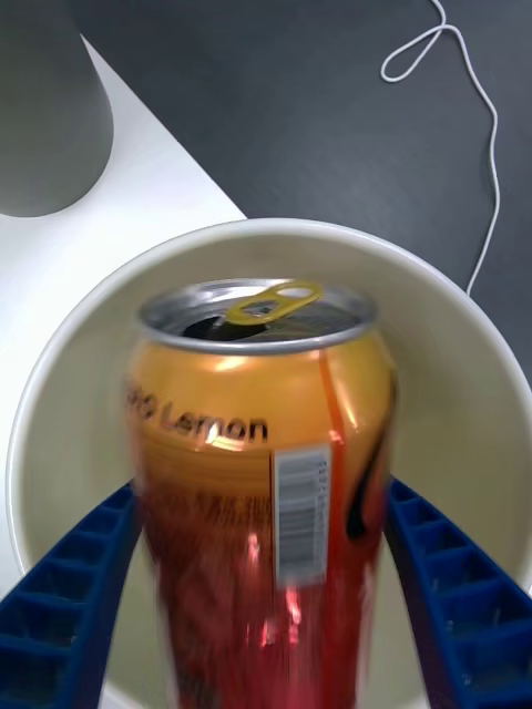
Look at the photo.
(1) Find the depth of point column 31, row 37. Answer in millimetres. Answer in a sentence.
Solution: Point column 31, row 37 lies at roughly 232 millimetres from the camera.
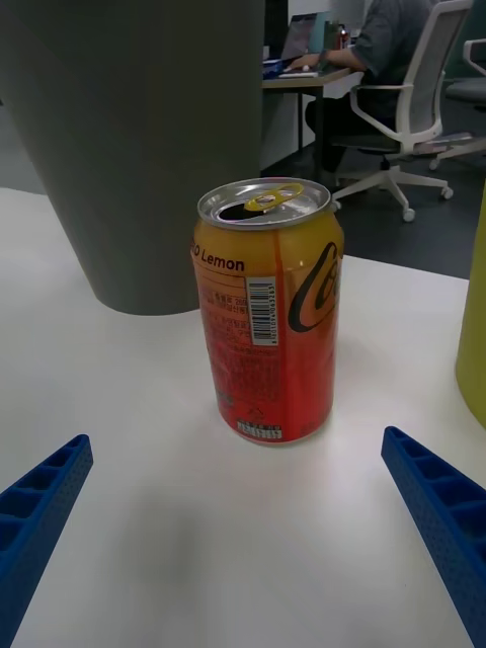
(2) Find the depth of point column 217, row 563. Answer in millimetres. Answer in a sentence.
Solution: Point column 217, row 563 lies at roughly 167 millimetres from the camera.
